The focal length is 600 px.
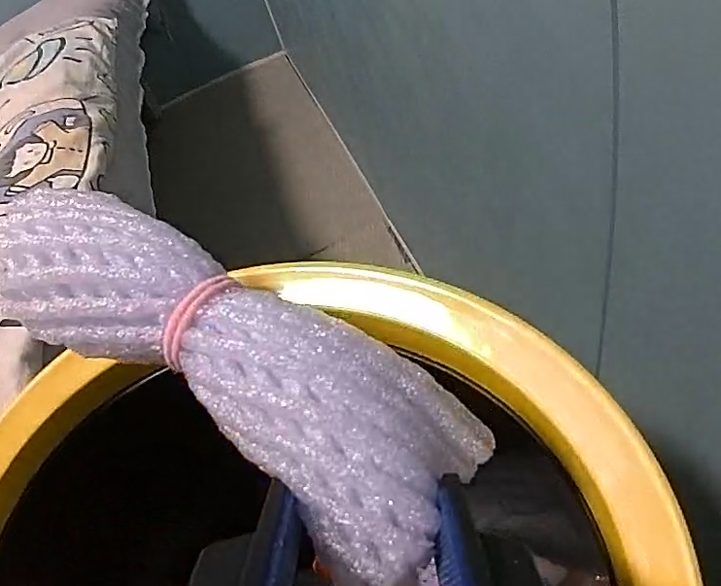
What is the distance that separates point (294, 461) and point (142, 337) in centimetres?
4.9

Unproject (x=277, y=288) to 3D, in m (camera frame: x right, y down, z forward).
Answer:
(-0.031, -0.002, 0.220)

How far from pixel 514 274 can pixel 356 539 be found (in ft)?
1.325

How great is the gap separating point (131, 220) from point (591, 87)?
0.201 metres

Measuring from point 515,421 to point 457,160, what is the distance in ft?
1.172

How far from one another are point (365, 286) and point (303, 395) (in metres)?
0.098

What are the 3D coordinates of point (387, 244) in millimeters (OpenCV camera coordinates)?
(45, -82, 998)

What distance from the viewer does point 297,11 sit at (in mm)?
1053

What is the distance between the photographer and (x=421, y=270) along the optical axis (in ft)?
3.066

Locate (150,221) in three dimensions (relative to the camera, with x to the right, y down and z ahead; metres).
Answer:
(-0.053, -0.019, 0.144)

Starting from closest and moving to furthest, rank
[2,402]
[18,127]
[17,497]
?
[17,497] → [2,402] → [18,127]

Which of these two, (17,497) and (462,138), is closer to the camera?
(17,497)

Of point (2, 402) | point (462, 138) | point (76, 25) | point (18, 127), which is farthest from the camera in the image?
point (76, 25)

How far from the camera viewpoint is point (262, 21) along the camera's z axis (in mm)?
1549

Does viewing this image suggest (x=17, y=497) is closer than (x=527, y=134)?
Yes

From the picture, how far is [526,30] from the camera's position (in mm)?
275

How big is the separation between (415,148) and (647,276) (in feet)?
1.337

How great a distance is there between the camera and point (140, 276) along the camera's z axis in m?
0.132

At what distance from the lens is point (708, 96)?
168 mm

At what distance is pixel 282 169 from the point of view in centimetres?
123.2

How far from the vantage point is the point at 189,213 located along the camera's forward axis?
123.2 centimetres

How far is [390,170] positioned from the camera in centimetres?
85.6

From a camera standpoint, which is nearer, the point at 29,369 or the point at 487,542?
the point at 487,542
